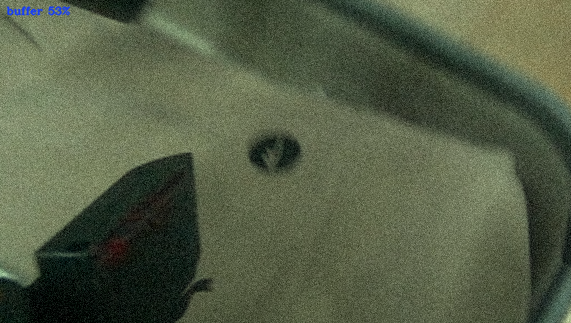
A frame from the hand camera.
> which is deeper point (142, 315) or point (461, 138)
point (461, 138)
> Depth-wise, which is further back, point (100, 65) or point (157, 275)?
point (100, 65)
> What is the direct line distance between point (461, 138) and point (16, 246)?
13.7 centimeters
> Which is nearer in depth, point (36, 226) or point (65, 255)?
point (65, 255)
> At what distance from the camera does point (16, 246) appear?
10.9 centimeters
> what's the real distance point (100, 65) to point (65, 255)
9.2 centimeters
